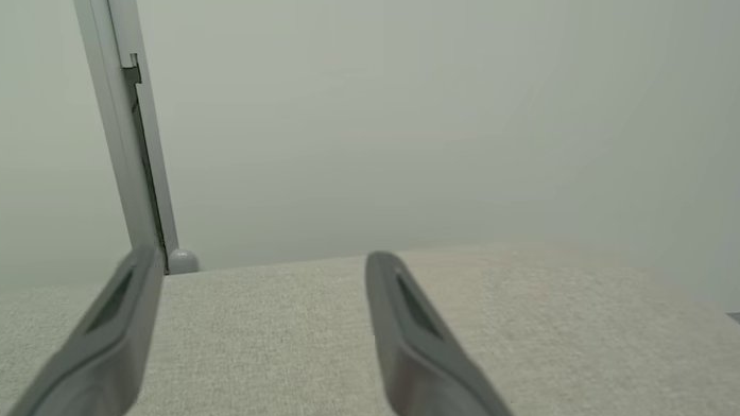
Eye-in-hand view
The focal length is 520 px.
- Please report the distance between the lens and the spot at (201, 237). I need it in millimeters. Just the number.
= 662
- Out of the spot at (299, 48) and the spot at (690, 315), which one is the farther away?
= spot at (299, 48)
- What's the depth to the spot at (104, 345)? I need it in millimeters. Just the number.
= 72
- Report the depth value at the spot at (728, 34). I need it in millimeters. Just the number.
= 692
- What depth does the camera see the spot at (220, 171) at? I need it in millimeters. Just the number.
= 632
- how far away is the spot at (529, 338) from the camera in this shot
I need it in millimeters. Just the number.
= 323
